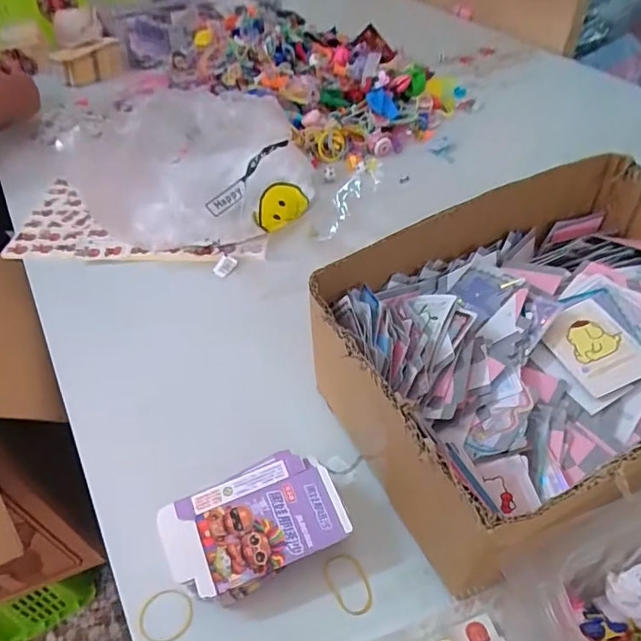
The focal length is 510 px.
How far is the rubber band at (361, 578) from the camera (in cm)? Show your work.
Edges: (333, 556), (365, 614)
Physical size ≈ 5.7 cm
Size in the image = √((365 − 333)² + (614 − 556)²) = 66 px
Depth = focal length × physical size ÷ size in the image = 510 × 5.7 ÷ 66 = 44.0 cm
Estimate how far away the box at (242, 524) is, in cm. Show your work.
Edges: (169, 569), (336, 489)
Physical size ≈ 16.3 cm
Size in the image = √((336 − 169)² + (569 − 489)²) = 185 px
Depth = focal length × physical size ÷ size in the image = 510 × 16.3 ÷ 185 = 44.9 cm
